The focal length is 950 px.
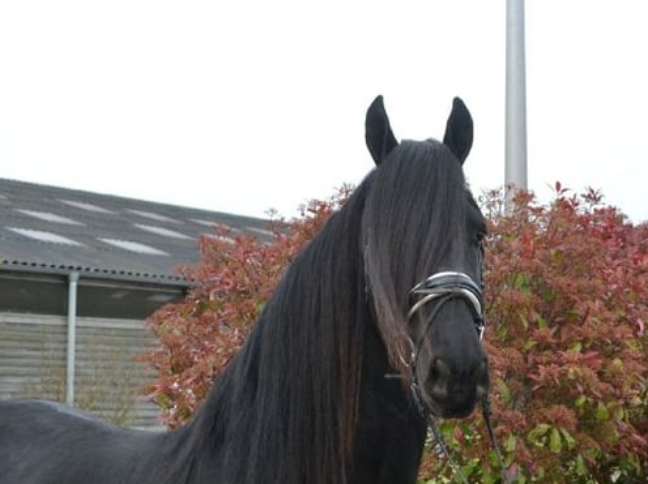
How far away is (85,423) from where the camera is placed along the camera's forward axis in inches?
132

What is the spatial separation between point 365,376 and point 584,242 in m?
2.44

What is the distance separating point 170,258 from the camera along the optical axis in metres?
15.5

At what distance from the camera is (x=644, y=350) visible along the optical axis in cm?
448

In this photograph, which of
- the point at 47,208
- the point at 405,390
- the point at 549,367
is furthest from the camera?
the point at 47,208

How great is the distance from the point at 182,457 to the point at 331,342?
543 millimetres

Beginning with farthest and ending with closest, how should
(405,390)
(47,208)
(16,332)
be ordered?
(47,208), (16,332), (405,390)

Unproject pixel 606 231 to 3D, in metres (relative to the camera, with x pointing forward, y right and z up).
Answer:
(4.93, 1.49, 0.06)

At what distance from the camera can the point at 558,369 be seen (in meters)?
3.78

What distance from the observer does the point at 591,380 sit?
12.3 feet

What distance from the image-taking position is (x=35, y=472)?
3.11 meters

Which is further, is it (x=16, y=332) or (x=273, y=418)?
(x=16, y=332)

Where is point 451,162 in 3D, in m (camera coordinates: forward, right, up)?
(2.19, 0.29, 0.18)

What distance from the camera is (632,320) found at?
4.27 metres

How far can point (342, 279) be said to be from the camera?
222 cm

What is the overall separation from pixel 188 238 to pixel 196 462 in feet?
49.5

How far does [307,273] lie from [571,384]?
6.48 feet

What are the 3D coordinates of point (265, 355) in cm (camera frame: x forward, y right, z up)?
(229, -14, -27)

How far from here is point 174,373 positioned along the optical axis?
5.36 meters

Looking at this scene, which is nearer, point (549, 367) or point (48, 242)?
point (549, 367)

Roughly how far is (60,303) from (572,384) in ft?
35.7

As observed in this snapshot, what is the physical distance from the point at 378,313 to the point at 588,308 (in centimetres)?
223
